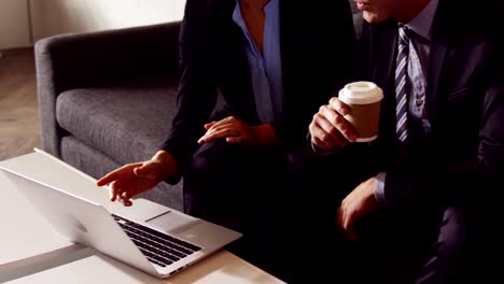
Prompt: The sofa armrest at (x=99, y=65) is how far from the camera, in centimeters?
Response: 344.3 centimeters

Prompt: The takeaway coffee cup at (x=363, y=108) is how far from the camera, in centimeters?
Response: 193.6 centimeters

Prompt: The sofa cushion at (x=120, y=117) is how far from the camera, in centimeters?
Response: 306.5 centimeters

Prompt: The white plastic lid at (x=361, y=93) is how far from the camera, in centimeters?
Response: 191.5 centimeters

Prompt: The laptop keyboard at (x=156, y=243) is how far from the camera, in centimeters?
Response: 203.4 centimeters

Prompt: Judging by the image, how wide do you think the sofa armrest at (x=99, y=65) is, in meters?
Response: 0.177 meters

